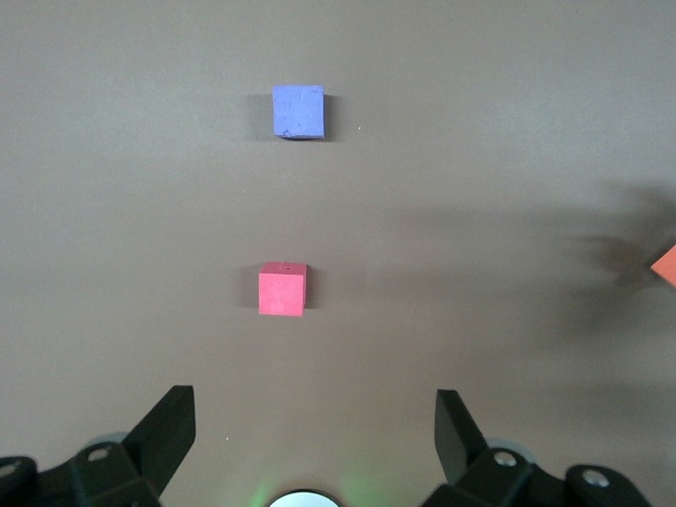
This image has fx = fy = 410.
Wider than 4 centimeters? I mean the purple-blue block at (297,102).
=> yes
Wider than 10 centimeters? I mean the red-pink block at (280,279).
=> no
